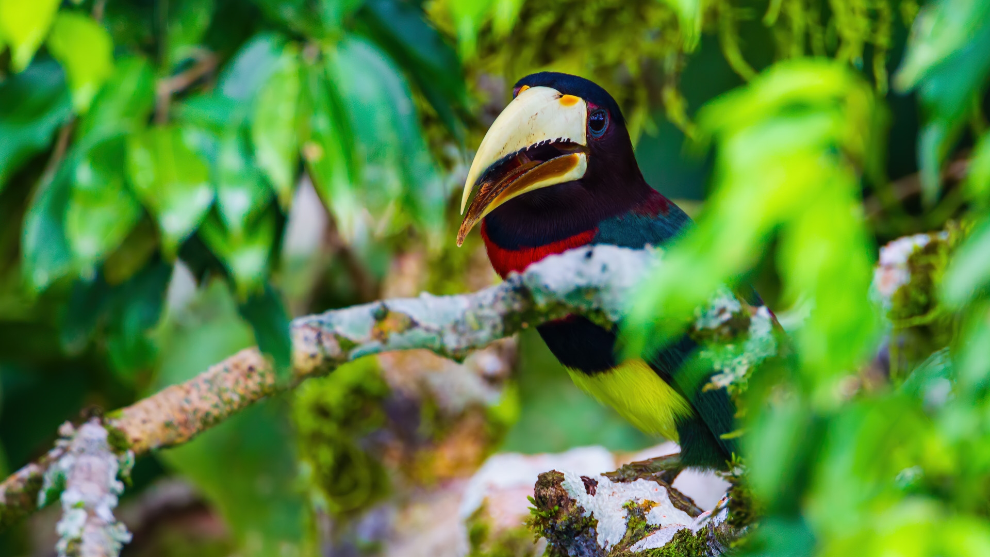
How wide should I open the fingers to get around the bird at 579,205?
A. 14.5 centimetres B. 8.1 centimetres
B. 8.1 centimetres
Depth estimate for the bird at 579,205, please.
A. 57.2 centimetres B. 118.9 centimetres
A. 57.2 centimetres
